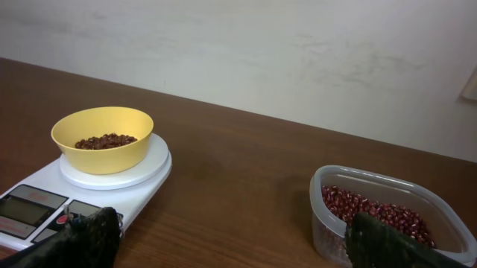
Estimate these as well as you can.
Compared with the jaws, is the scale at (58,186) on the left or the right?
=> left
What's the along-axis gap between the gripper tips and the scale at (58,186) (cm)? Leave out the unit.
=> 16.9
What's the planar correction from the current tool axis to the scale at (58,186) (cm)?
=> left: 22.1 and down: 11.2
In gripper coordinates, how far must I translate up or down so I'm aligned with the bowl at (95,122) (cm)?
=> down: 6.3
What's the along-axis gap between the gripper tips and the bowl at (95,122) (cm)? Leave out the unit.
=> 26.0
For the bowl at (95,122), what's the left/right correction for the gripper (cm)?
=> left: 21.3
